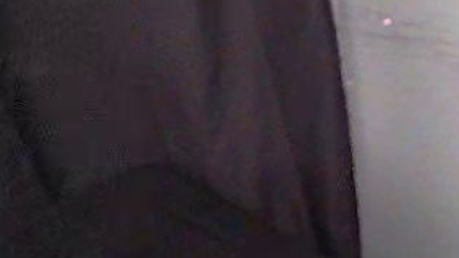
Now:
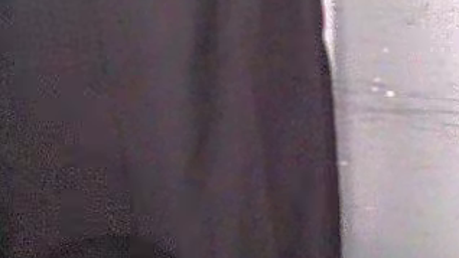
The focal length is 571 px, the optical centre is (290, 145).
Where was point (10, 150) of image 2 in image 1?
[48, 108]
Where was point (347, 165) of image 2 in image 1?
[352, 85]
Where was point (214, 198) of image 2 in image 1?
[234, 125]
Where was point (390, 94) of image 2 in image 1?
[387, 21]
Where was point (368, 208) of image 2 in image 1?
[375, 124]
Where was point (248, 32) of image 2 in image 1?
out of view
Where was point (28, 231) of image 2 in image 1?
[76, 172]
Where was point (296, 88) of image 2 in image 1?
[299, 20]
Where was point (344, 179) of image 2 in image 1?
[352, 98]
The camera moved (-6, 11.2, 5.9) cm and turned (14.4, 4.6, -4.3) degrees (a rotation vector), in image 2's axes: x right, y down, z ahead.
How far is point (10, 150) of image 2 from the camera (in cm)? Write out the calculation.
Same point in image 1: (48, 108)
Lens distortion: small
Corrected for the turn = (48, 108) rotated by (-14.4, -4.6, 4.3) degrees = (-13, 233)
Disparity in y = 233 − 150 = 83 px
Pixels from centre = 233 − 145 = 88 px
Depth = (focal length × move down − pixels from centre × move ahead) ÷ disparity = (571 × 11.2 − 88 × 5.9) ÷ 83 = (6395.2 − 519.2) ÷ 83 = 5876 ÷ 83 = 70.8 cm
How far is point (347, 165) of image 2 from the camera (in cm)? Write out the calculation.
Same point in image 1: (352, 85)
Lens distortion: small
Corrected for the turn = (352, 85) rotated by (-14.4, -4.6, 4.3) degrees = (305, 232)
Disparity in y = 232 − 165 = 67 px
Pixels from centre = 232 − 145 = 87 px
Depth = (focal length × move down − pixels from centre × move ahead) ÷ disparity = (571 × 11.2 − 87 × 5.9) ÷ 67 = (6395.2 − 513.3) ÷ 67 = 5881.9 ÷ 67 = 87.8 cm
